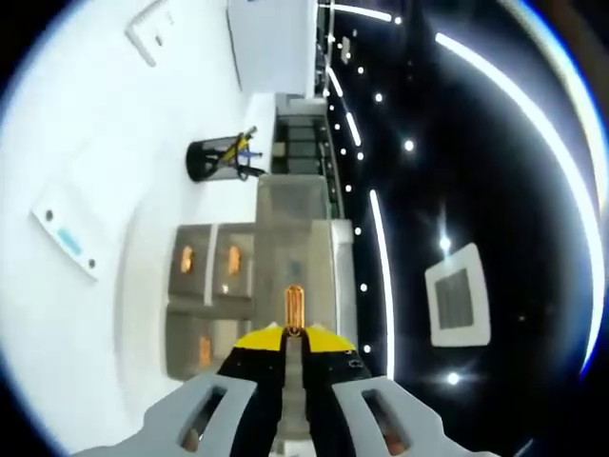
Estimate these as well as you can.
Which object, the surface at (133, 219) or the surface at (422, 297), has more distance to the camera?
surface at (422, 297)
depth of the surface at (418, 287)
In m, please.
2.64
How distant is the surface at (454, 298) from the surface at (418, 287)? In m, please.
1.19
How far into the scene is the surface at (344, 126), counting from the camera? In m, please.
5.16
